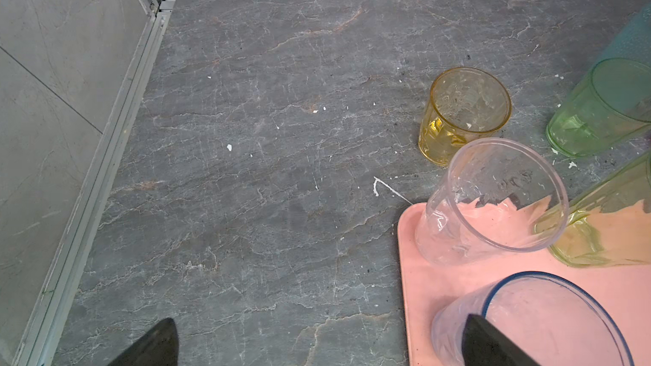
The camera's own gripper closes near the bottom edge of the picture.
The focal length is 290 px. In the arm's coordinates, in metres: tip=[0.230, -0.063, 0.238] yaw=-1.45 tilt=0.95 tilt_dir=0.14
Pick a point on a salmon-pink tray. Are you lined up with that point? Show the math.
Salmon-pink tray: pixel (649, 294)
Spot straight below the gripper: (326, 337)
Offset right in the picture ≈ 0.344 m
Offset up in the picture ≈ 0.034 m
Picture right, in the arm's axes = (cos(yaw), sin(yaw)) = (cos(-1.45), sin(-1.45)) = (0.121, -0.993)
Picture up, in the arm's axes = (-sin(yaw), cos(yaw)) = (0.993, 0.121)
Move = offset right × picture right + offset up × picture up = 0.344 × (0.121, -0.993) + 0.034 × (0.993, 0.121) = (0.075, -0.337) m
Goal = tip + move = (0.230, -0.063) + (0.075, -0.337) = (0.305, -0.400) m
Length of the move = √(0.075² + (-0.337)²) = 0.345 m
Lined up (within 0.02 m)? 0.345 ≥ 0.02, so no
